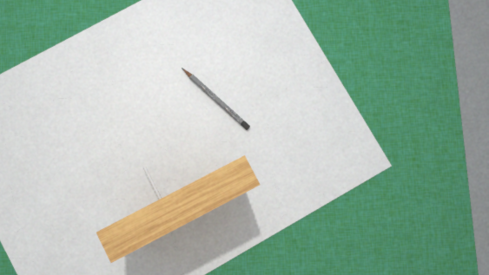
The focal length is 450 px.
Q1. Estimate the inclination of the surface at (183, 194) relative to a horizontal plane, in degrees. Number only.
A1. 0

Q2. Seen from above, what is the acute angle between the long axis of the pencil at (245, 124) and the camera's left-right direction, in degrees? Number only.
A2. 42

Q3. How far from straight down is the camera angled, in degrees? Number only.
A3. 9

